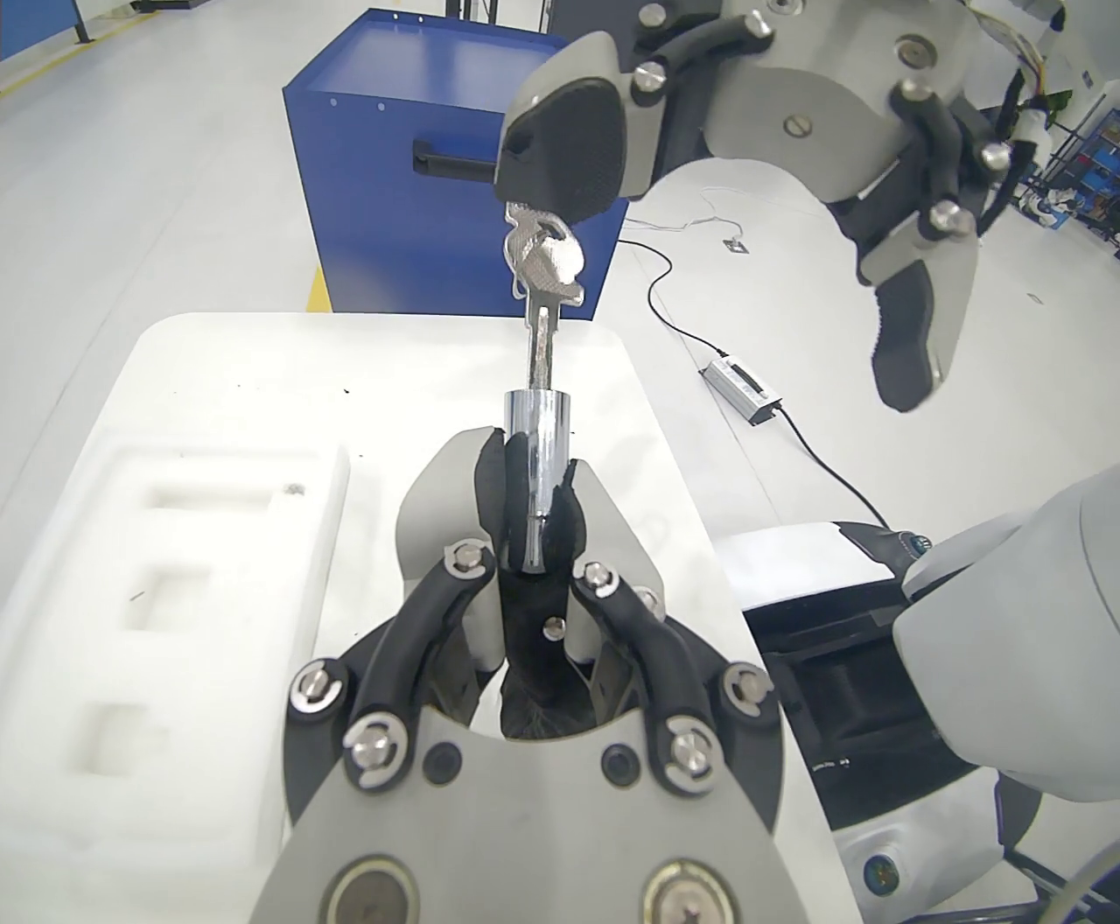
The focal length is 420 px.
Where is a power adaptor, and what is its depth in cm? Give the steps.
Position in the image: (739, 381)
Endpoints: (710, 363), (772, 417)
Span in pixels = √((772 − 710)² + (417 − 363)²) = 82 px
Real span ≈ 28.9 cm
Depth = focal length × real span ÷ span in pixels = 420 × 28.9 ÷ 82 = 148.0 cm
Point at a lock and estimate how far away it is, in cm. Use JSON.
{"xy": [538, 456], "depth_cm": 10.8}
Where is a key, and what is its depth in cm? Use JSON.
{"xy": [542, 262], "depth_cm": 12.0}
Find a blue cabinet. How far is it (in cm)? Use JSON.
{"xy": [420, 219], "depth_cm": 52.3}
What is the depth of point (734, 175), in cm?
298.1
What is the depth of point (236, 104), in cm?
232.0
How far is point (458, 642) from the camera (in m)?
0.082
